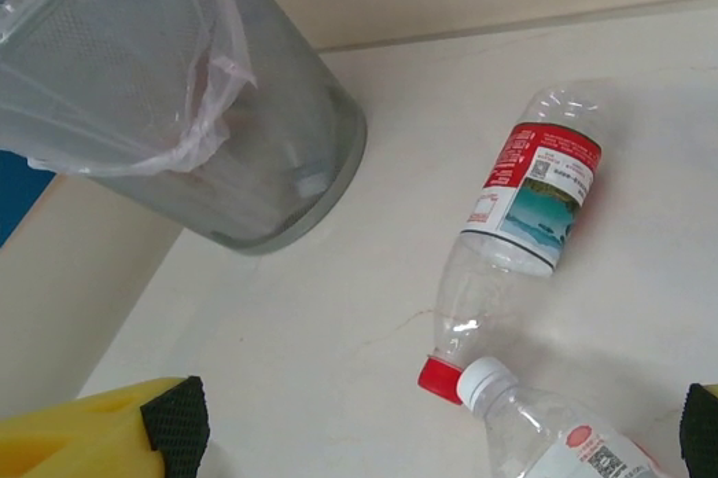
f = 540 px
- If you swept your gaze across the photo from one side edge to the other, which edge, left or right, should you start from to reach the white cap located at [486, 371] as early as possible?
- Right.
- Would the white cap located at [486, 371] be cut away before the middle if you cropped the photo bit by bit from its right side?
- Yes.
